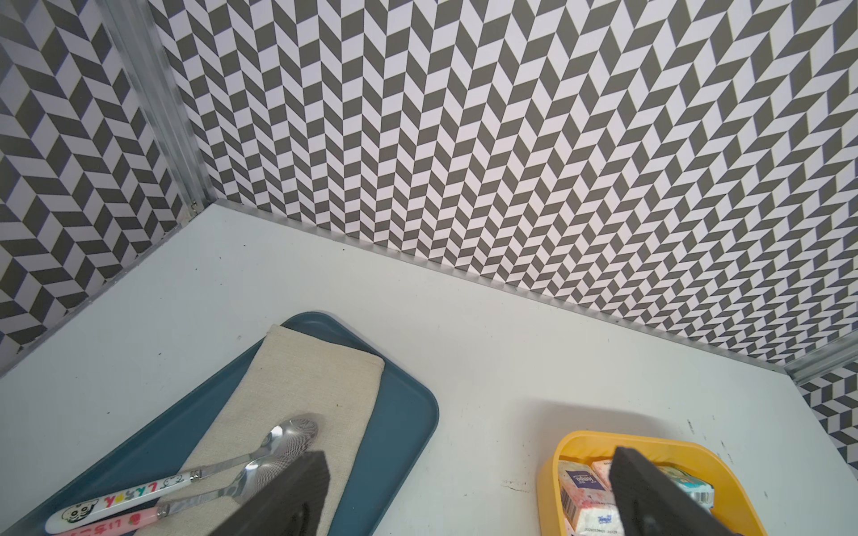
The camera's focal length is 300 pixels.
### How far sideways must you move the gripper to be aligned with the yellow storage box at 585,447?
16.2 cm to the right

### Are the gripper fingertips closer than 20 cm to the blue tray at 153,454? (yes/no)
no

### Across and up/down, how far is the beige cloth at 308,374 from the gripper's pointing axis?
16.2 cm to the left, 16.0 cm down

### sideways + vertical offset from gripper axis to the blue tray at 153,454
27.9 cm to the left, 17.5 cm down

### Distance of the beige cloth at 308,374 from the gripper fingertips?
30.4 cm

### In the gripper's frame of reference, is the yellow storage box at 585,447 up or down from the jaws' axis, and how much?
23.7 cm down

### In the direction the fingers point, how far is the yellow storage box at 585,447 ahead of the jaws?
17.0 cm

